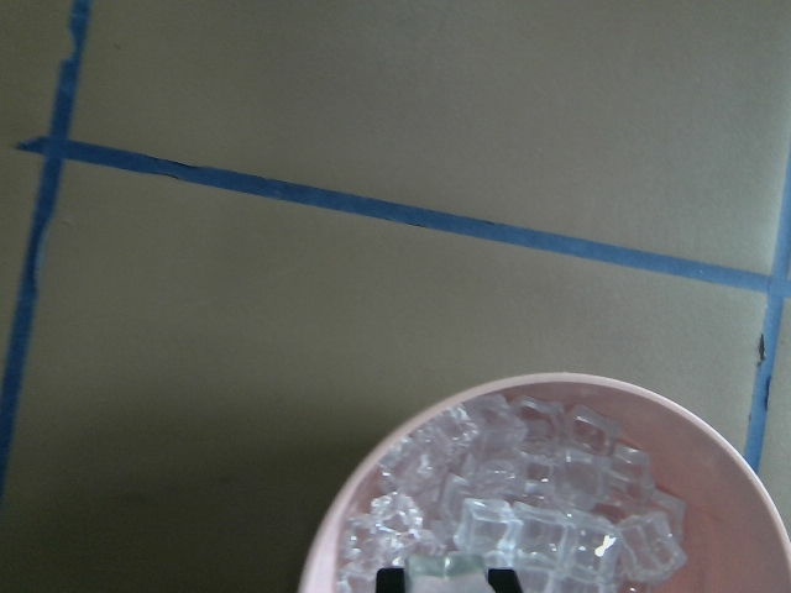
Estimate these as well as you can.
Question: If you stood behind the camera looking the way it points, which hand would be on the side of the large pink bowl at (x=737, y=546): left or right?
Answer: right

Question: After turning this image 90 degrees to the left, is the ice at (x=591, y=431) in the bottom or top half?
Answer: top

